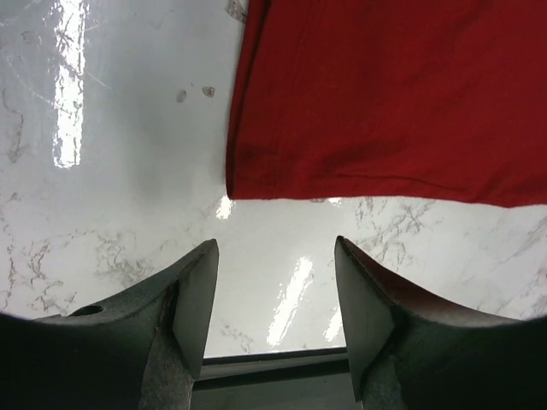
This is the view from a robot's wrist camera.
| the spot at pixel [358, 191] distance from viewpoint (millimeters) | 198 |
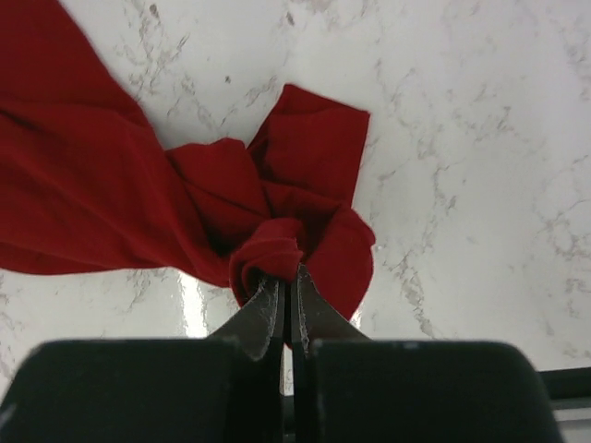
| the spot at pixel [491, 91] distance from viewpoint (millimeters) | 330 |
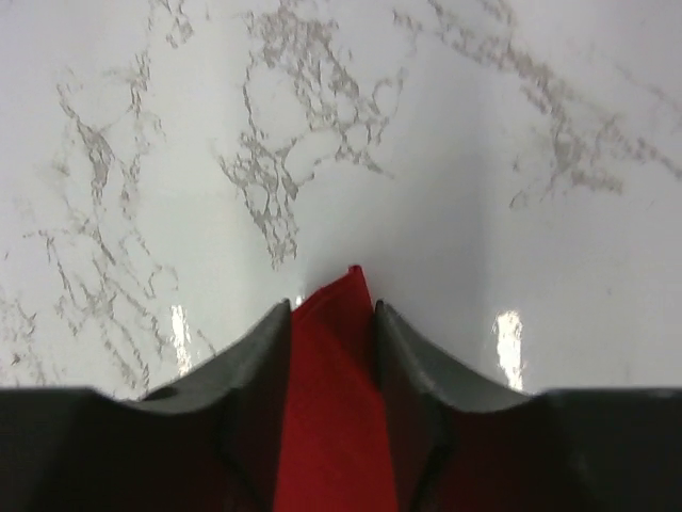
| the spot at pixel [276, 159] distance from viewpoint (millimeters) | 158 |
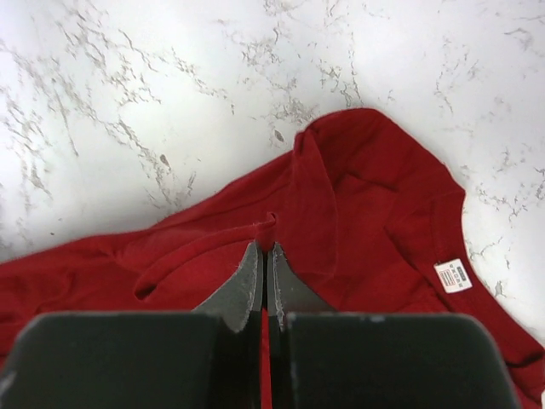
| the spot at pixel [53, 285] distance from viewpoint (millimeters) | 348 |
